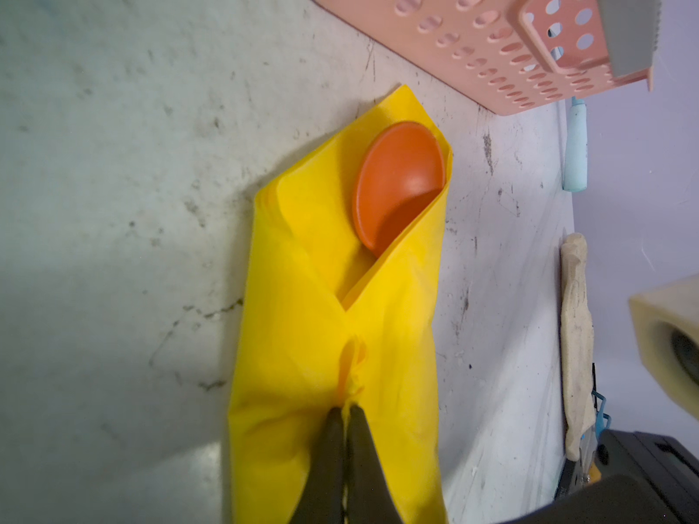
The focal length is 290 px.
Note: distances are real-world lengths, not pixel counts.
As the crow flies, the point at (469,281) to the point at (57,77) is 18.6 cm.
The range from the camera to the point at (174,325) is 6.8 cm.
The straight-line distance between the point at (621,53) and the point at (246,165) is 15.6 cm.
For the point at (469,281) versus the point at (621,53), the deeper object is the point at (469,281).
